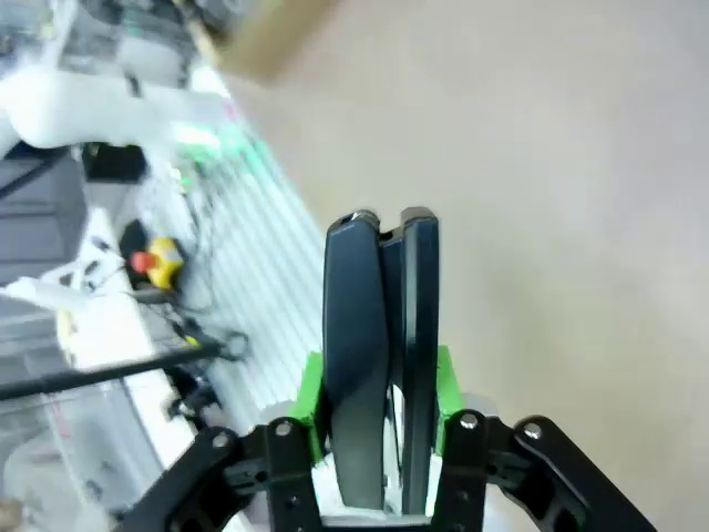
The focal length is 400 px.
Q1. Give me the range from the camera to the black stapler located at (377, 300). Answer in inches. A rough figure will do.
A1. 5 in

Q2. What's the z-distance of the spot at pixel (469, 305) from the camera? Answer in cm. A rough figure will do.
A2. 33 cm

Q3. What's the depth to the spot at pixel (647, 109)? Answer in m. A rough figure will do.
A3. 0.23 m

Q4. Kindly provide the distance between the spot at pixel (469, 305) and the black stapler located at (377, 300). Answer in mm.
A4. 227 mm

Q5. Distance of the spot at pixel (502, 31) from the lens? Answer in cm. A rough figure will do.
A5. 28 cm

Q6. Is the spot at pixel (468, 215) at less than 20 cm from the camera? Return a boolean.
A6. false

